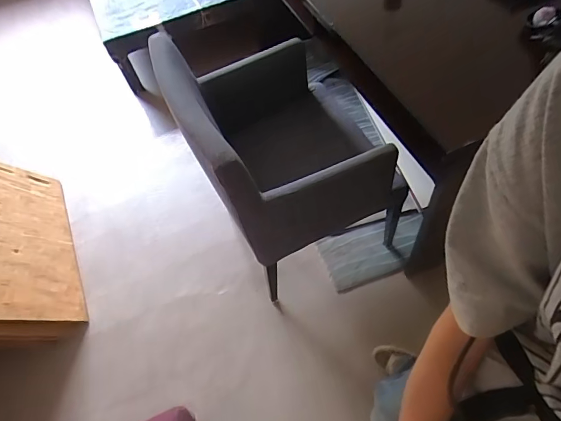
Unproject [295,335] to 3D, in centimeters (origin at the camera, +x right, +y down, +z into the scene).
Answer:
(5.4, 44.3, 140.7)

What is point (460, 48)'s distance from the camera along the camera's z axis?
1718 millimetres

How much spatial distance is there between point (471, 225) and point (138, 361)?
1.367 metres

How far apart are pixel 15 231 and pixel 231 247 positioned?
2.745ft

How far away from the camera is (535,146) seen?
252mm

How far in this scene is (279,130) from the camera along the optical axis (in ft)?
5.091

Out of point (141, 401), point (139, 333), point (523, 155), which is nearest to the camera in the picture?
point (523, 155)

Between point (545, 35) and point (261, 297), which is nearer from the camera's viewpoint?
point (545, 35)

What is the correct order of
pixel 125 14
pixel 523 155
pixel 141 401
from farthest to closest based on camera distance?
pixel 125 14 > pixel 141 401 > pixel 523 155

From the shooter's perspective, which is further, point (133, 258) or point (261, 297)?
point (133, 258)

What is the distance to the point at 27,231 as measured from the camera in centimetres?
158.3

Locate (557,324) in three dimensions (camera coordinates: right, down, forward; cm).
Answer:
(18.5, 7.6, 26.6)

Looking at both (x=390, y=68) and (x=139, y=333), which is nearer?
(x=139, y=333)

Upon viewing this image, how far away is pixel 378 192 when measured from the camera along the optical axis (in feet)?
3.792

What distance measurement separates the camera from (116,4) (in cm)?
203.9

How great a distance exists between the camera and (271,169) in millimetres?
1646

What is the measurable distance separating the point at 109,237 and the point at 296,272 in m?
0.822

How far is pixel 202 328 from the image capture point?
1451mm

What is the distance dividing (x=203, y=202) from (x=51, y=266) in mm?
666

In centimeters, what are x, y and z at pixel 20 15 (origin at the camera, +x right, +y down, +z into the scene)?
(-151.7, -113.6, 232.3)

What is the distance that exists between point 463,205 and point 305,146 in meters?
1.342

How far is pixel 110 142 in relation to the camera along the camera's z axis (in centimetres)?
188.3

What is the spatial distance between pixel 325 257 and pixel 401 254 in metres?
0.286
